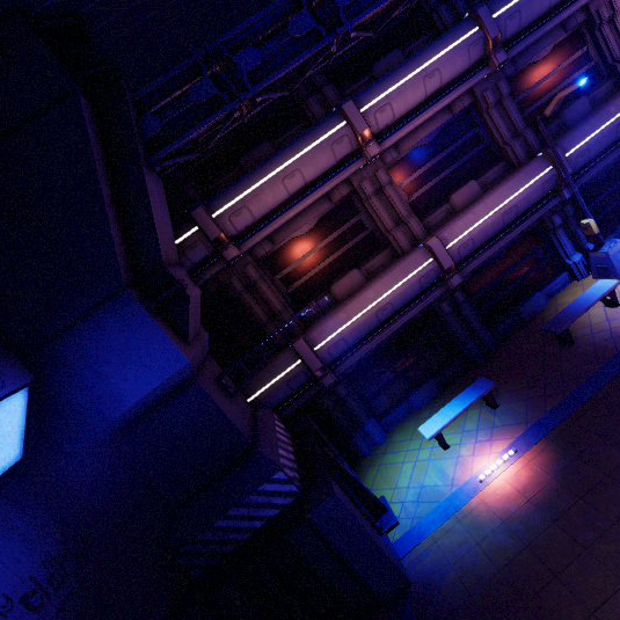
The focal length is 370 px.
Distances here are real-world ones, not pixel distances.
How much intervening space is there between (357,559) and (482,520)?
2.84m

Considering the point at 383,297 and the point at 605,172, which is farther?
the point at 605,172

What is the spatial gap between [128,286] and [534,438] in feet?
31.5

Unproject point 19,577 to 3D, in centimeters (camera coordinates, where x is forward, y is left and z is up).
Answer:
(547, 409, -378)

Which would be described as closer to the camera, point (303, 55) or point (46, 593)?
point (46, 593)

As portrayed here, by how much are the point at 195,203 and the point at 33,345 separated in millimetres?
5155

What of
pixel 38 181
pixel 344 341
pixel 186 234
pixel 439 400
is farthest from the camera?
pixel 439 400

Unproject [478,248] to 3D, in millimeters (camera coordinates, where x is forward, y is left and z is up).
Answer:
(11819, -5487, 2000)

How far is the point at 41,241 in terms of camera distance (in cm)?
653

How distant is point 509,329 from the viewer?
13018 mm

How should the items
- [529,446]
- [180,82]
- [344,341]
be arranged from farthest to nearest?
[344,341], [529,446], [180,82]

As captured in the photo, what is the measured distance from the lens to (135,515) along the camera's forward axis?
8.23 metres

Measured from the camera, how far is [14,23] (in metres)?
6.10

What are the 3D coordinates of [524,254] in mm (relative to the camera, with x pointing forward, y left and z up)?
(13002, -7736, 2003)

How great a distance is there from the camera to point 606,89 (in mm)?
12476

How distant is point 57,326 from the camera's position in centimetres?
672

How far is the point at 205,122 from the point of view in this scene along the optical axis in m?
7.57

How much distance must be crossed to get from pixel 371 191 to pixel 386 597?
33.8ft

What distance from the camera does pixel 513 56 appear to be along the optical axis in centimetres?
1166

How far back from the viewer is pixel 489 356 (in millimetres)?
12623

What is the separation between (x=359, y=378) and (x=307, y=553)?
19.6 ft

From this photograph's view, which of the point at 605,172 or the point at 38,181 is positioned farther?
the point at 605,172

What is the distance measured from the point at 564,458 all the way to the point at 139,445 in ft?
29.4
